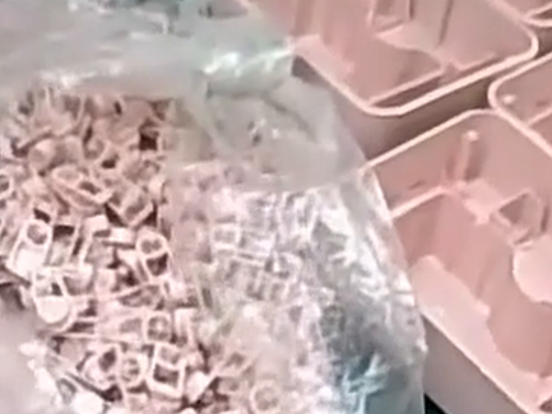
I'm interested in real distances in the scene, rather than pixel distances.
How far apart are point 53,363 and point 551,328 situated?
177mm

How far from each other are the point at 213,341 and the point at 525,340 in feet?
0.380

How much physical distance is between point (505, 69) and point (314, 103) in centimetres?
9.1

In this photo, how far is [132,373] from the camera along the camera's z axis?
388 mm

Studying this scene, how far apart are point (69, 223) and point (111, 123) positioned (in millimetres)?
46

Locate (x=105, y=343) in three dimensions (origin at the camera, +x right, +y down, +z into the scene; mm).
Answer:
(-58, 47, 397)

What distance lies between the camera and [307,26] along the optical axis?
0.538 m

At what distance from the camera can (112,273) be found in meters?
0.421

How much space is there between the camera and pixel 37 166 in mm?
439

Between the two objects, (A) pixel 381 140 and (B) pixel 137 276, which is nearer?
(B) pixel 137 276

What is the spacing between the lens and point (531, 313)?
16.49 inches

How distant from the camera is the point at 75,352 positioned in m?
0.400

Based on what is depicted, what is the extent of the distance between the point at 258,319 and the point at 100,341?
0.179 ft

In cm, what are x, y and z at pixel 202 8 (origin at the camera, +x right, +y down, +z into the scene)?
(-3.2, -8.7, 50.4)

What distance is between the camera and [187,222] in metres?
0.426

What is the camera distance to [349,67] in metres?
0.533

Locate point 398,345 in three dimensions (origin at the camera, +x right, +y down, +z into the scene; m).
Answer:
(0.039, 0.044, 0.368)

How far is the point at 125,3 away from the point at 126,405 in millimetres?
195

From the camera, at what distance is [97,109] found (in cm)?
45.4
